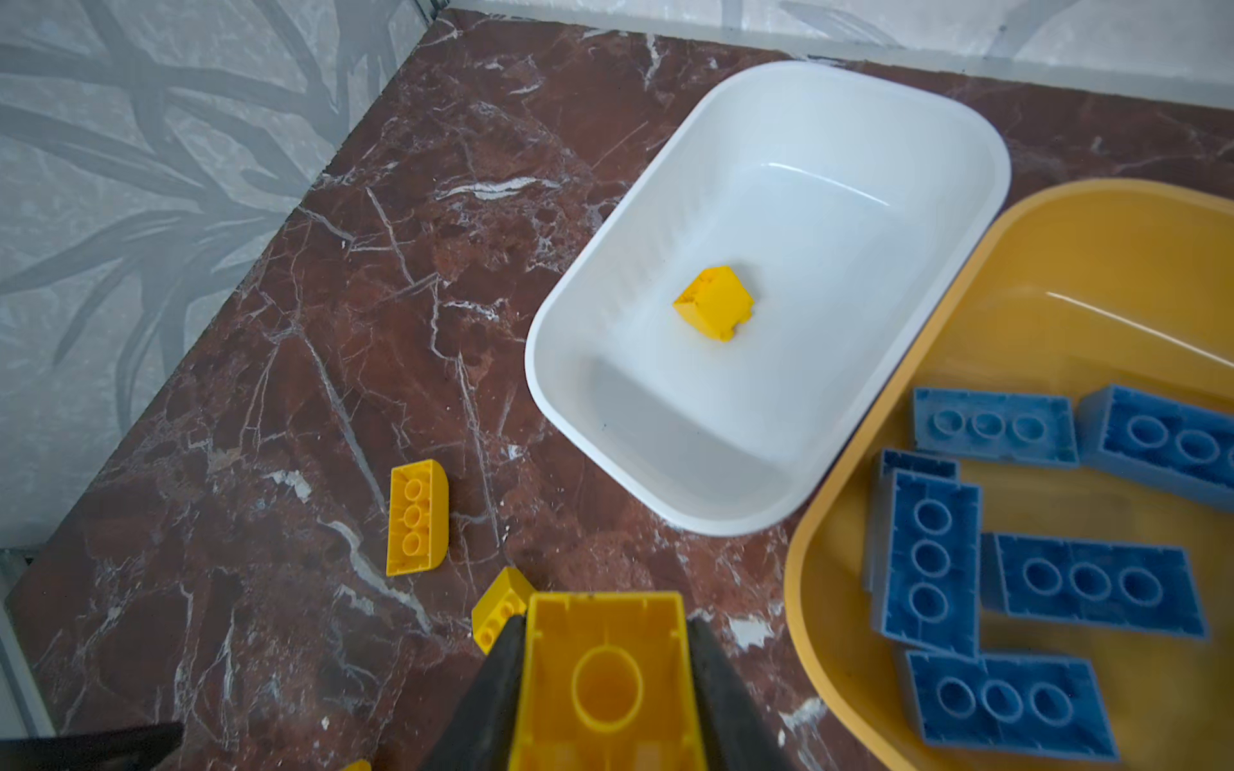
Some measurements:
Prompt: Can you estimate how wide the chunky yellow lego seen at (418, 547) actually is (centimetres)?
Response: Around 3.9 centimetres

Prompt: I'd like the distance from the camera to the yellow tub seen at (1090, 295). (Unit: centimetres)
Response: Around 22.2 centimetres

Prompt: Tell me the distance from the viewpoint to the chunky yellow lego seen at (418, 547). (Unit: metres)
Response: Around 0.280 metres

